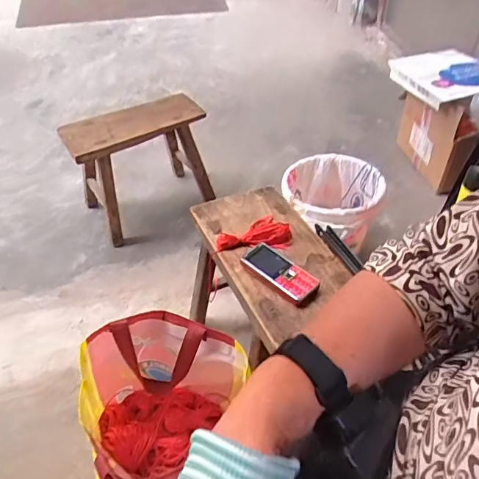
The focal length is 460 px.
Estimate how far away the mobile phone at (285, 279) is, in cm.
71.8
